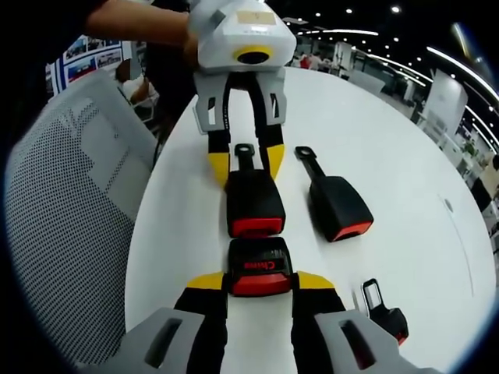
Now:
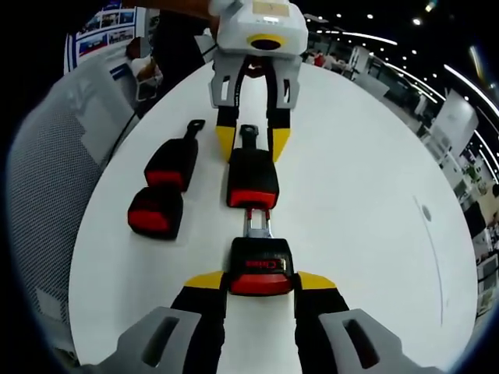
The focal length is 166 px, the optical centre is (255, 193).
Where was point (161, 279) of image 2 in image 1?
[276, 327]
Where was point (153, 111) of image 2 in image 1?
[178, 133]
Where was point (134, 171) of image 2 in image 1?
[187, 209]
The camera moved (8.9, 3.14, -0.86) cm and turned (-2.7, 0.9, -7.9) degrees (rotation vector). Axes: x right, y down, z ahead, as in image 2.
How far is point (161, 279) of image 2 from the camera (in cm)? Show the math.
In image 1: (276, 327)
Lens distortion: too large to triangulate
Estimated depth ≈ 12.2 cm
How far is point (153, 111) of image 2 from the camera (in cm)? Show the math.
In image 1: (178, 133)
Lens distortion: too large to triangulate
Estimated depth ≈ 28.9 cm
